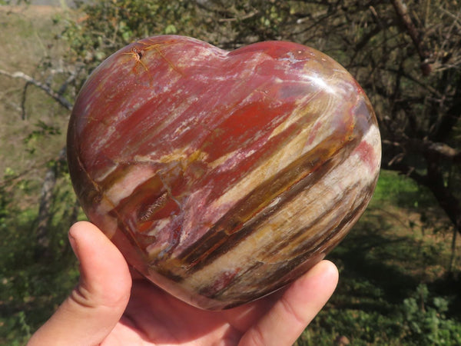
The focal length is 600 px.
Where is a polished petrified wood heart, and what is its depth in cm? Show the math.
Position in the image: (222, 162)
Endpoints: (70, 153), (376, 171)
Span in pixels = sqrt((376 - 70)^2 + (171 - 153)^2) = 307 px
Actual span ≈ 13.1 cm
Depth = focal length * actual span / span in pixels = 600 * 13.1 / 307 = 25.6 cm
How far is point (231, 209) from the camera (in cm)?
25.1
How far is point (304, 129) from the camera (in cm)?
25.1
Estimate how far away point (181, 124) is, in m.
0.252
